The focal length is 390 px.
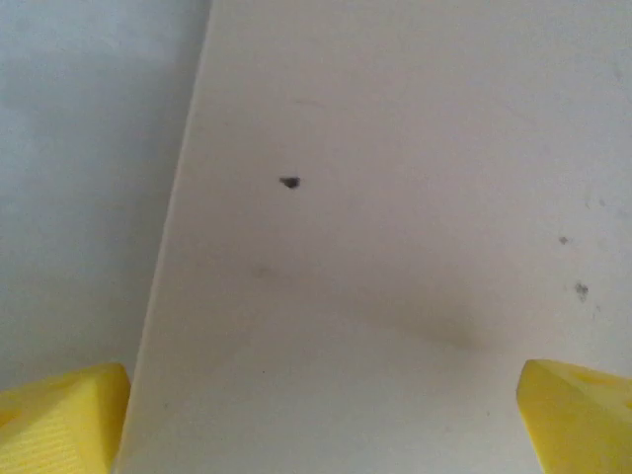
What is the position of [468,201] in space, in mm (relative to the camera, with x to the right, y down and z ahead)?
(54, -12, 138)

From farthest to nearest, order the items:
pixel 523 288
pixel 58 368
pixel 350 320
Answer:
1. pixel 523 288
2. pixel 350 320
3. pixel 58 368

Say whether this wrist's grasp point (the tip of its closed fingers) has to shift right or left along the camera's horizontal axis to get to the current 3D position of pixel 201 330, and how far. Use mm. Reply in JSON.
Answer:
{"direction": "left", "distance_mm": 33}

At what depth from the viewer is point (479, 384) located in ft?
0.443

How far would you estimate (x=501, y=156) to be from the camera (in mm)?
142

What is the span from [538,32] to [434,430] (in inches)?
5.83

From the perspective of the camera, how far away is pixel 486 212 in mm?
140

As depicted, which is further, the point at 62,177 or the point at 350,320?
the point at 350,320

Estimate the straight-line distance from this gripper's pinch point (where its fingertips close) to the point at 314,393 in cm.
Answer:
2.7

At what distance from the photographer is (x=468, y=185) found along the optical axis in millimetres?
137

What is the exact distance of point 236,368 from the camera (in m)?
0.108

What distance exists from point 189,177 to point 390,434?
0.331ft

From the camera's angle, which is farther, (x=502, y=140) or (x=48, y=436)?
(x=502, y=140)

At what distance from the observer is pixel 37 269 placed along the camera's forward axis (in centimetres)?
8.8

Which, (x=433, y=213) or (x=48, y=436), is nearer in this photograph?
(x=48, y=436)

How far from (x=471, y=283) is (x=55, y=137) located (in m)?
0.129

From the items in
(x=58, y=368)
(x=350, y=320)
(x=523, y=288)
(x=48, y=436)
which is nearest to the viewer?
(x=48, y=436)

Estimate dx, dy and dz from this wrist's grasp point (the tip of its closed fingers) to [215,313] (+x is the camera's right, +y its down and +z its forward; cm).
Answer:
(-2.9, -1.4, 1.3)

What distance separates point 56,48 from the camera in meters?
0.079

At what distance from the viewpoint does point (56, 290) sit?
0.091 metres

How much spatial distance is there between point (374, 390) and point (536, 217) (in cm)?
8.9

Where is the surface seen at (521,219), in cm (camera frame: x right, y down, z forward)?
(7.7, -0.6, 14.5)

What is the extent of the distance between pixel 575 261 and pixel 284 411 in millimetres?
126

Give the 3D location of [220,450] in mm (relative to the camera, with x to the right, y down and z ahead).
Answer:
(-26, 58, 104)

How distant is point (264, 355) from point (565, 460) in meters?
0.074

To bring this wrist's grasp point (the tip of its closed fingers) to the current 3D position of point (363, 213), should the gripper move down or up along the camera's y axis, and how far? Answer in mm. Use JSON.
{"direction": "up", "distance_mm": 42}

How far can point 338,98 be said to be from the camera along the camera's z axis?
0.119 metres
